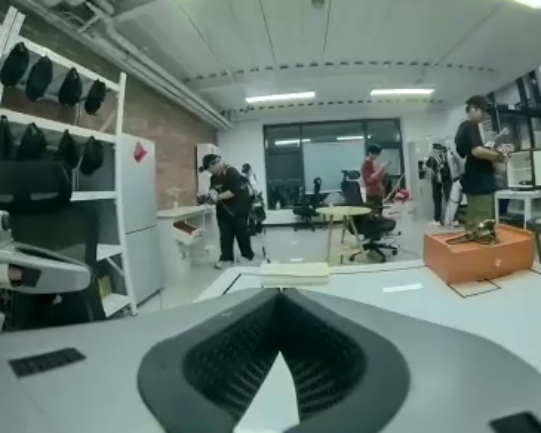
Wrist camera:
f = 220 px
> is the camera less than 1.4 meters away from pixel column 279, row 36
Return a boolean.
false
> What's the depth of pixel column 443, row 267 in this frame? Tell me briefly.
Its depth is about 0.41 meters.
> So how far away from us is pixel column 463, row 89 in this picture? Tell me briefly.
Around 3.09 meters.
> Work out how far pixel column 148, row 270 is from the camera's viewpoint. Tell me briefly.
Close to 2.05 meters.
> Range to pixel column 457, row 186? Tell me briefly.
Around 1.80 meters.
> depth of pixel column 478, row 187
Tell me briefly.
It's 1.60 meters away.
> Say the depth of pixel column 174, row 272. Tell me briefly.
Roughly 2.61 meters.
